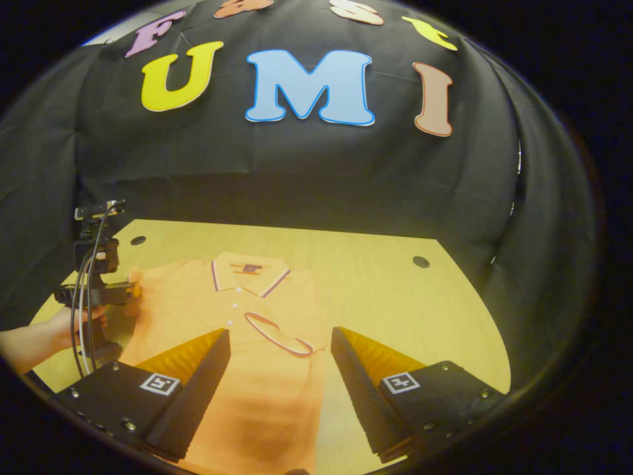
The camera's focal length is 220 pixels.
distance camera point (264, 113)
463 mm
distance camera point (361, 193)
584 mm
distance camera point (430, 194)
587 mm
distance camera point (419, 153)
524 mm
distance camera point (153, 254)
417 mm
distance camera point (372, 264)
502 mm
